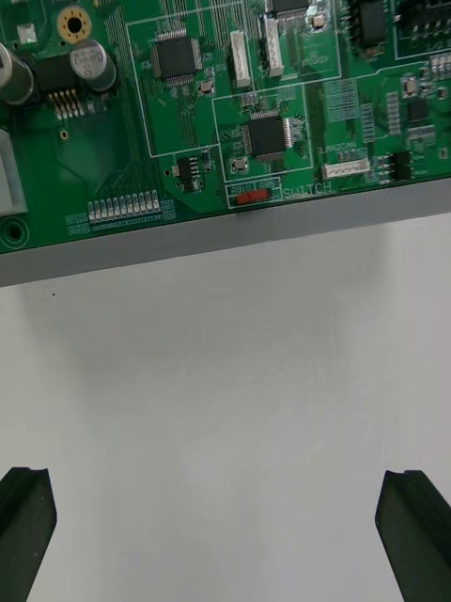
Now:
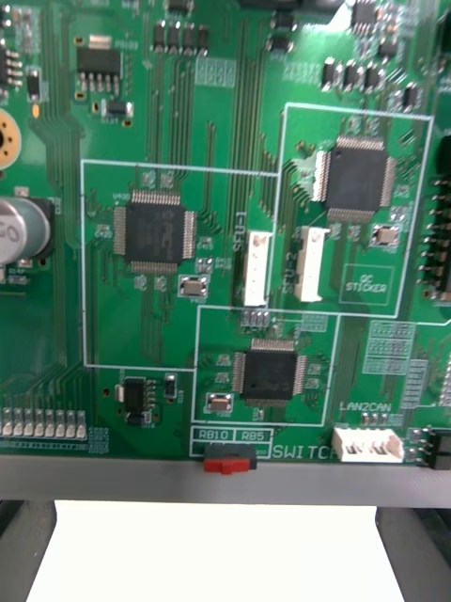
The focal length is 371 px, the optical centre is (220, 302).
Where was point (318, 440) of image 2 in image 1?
[312, 179]
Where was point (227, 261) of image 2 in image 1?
[223, 65]
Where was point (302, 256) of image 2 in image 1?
[266, 47]
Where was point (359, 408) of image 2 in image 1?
[334, 149]
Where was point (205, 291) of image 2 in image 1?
[213, 88]
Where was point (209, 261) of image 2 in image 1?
[212, 68]
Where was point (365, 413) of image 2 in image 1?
[339, 152]
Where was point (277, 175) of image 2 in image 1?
[241, 2]
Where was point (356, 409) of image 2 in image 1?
[332, 150]
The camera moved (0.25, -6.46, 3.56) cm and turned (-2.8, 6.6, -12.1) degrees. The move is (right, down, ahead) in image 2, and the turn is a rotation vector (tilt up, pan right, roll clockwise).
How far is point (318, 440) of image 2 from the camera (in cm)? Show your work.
Match in image 1: (312, 179)
Lens distortion: small
With the camera's turn undone = (312, 179) rotated by (2.8, -6.6, 12.1) degrees = (294, 180)
Shift in y = 180 - 440 = -260 px
Pixels from centre = 180 - 302 = -122 px
Depth = (focal length * move down - pixels from centre * move ahead) / shift = (371 * (-6.46) - (-122) * 3.56) / (-260) = (-2396.66 - (-434.32)) / (-260) = -1962.34 / (-260) = 7.5 cm
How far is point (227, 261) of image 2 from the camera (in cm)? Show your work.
Match in image 1: (223, 65)
Lens distortion: small
With the camera's turn undone = (223, 65) rotated by (2.8, -6.6, 12.1) degrees = (233, 41)
Shift in y = 41 - 261 = -220 px
Pixels from centre = 41 - 302 = -261 px
Depth = (focal length * move down - pixels from centre * move ahead) / shift = (371 * (-6.46) - (-261) * 3.56) / (-220) = (-2396.66 - (-929.16)) / (-220) = -1467.5 / (-220) = 6.7 cm
